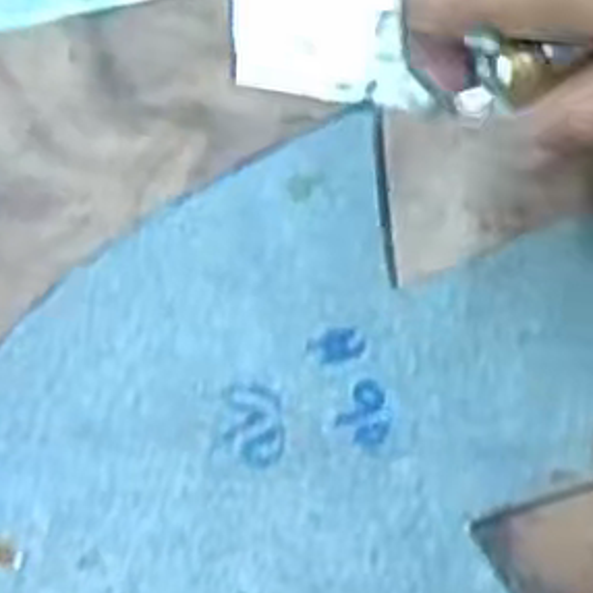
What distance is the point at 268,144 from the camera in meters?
0.48

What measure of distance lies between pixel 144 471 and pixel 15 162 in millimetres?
118

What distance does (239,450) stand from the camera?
444 millimetres

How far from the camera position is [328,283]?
1.495 feet

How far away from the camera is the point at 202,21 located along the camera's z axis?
0.50 meters

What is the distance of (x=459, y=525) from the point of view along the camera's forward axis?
17.03 inches

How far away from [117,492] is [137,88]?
0.14 meters

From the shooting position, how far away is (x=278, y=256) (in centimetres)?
46.0

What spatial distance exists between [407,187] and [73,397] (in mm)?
127

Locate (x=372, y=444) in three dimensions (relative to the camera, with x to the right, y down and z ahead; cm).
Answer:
(2.4, 4.6, 44.1)

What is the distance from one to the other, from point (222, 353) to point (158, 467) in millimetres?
40

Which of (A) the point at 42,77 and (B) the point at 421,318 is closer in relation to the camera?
(B) the point at 421,318

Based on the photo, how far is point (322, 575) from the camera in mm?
431

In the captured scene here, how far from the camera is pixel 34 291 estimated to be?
1.550ft

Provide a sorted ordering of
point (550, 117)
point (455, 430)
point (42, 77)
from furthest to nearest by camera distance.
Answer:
point (42, 77) → point (455, 430) → point (550, 117)

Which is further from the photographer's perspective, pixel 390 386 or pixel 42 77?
pixel 42 77

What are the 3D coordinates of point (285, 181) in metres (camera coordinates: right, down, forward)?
(-0.004, -0.038, 0.468)

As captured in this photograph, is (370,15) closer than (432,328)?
No

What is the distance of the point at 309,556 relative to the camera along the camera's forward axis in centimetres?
43.3

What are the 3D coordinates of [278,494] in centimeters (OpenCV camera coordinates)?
(-0.5, 6.0, 43.9)

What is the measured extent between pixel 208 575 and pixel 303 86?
0.17m

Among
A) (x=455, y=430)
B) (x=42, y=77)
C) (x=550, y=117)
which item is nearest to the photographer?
(x=550, y=117)

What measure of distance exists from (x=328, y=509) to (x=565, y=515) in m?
0.07
